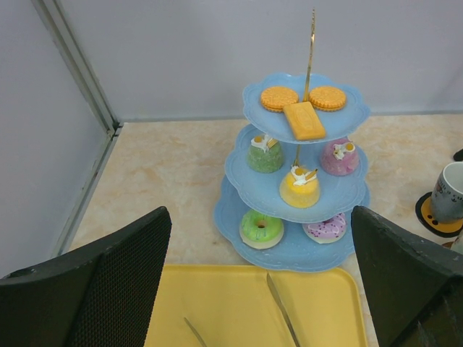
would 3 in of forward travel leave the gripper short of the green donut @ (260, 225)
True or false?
true
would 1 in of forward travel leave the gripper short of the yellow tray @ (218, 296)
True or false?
true
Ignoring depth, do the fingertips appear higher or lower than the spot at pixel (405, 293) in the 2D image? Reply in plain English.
The fingertips are higher in the 2D image.
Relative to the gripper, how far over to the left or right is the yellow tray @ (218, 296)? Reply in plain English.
The sideways correction needed to align the end effector with the yellow tray @ (218, 296) is 6.0 cm to the left.
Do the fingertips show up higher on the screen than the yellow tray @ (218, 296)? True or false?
True.
